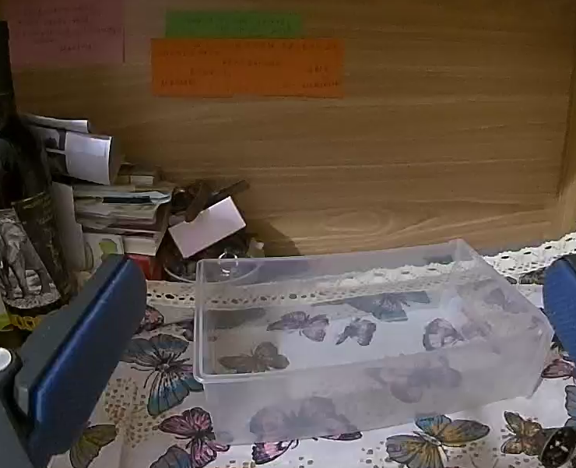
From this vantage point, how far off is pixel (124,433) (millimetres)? 328 millimetres, roughly.
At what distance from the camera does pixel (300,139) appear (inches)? 20.7 inches.
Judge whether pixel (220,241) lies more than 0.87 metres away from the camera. No.
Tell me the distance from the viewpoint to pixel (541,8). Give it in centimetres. It's about 48.7 centimetres away.
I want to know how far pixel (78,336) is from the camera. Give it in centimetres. Roughly 8.7 centimetres from the viewpoint.
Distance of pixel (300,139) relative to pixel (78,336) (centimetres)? Estimated: 46.1 centimetres.
